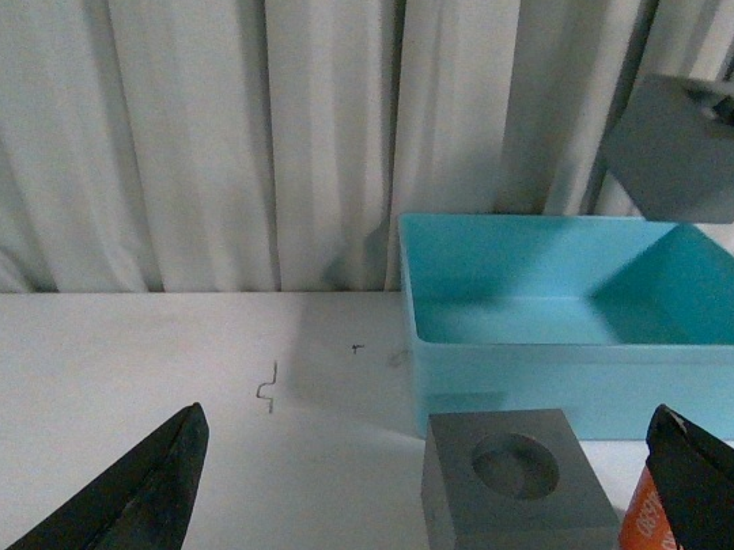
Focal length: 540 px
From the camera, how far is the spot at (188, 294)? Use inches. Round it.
25 inches
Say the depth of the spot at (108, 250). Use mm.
586 millimeters
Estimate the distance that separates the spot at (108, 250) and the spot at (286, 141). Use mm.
234 millimeters
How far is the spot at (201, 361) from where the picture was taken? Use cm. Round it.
52 centimeters
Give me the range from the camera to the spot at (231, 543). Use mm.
353 millimeters
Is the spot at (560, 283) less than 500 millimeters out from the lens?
No
